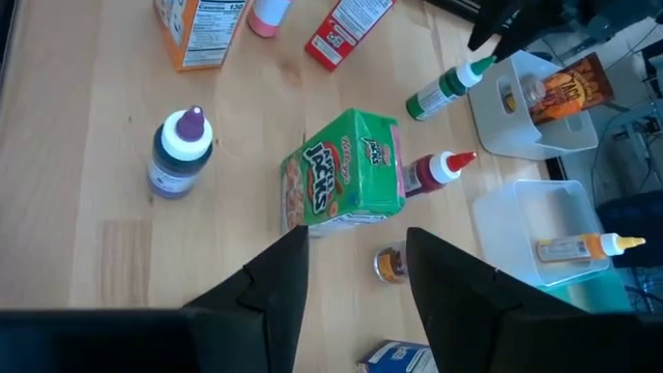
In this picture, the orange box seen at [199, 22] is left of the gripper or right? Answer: Left
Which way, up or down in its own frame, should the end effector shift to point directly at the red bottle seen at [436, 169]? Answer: Down
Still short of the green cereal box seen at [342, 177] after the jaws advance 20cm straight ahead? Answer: No
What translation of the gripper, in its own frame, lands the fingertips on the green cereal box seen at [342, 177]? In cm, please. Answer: 0.2cm left, then 2.2cm down, then 12.5cm forward
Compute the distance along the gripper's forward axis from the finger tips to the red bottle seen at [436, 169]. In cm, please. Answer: About 19.7cm
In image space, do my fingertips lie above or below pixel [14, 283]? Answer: Above
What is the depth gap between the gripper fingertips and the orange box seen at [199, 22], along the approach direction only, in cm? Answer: About 18.0cm
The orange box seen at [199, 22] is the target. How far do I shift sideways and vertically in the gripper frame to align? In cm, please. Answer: 10.8cm left, then 8.1cm up
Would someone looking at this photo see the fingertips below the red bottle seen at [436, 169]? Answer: Yes
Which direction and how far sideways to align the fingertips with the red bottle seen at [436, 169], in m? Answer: 0.086m right
